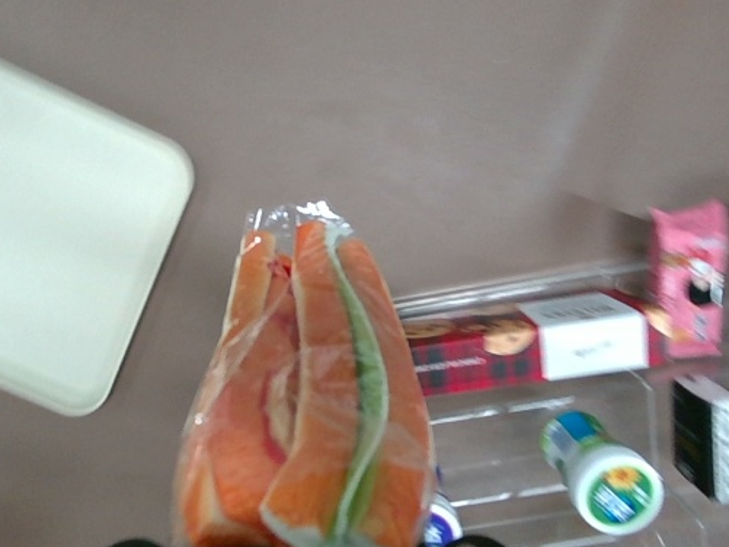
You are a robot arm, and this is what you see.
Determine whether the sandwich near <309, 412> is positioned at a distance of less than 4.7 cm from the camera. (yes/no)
no
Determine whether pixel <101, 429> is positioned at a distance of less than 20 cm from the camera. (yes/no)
no
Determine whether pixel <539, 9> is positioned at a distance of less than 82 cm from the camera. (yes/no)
yes
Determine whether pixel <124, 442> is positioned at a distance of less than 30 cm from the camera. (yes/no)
no
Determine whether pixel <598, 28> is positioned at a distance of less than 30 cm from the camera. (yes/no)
no
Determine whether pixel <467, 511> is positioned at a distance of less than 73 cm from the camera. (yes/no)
yes
